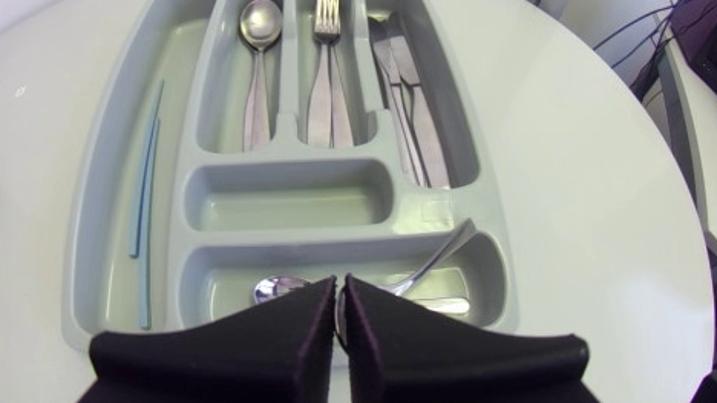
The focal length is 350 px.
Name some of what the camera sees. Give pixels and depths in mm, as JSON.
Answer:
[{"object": "tray", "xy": [98, 227], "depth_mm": 195}]

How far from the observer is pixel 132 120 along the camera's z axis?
0.251m

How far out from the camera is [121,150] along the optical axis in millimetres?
234

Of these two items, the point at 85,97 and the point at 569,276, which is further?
the point at 85,97

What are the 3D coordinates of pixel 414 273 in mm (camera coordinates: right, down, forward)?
(36, 46, 218)

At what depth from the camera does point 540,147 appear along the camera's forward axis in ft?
0.955

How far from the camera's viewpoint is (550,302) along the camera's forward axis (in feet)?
0.736

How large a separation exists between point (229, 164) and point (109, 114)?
12.2cm

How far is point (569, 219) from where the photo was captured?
0.259 m

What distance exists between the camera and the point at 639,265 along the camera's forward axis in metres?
0.244

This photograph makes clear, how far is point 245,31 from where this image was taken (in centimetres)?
30.2

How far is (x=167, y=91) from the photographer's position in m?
0.281

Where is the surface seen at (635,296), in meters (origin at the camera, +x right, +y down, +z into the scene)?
(0.247, 0.086, 0.230)

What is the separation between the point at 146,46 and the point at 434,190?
0.295 m

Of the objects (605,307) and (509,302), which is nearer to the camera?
(509,302)

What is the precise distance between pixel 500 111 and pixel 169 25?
0.360 metres

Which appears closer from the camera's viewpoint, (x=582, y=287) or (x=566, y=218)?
(x=582, y=287)

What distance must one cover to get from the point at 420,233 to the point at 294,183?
0.284 ft
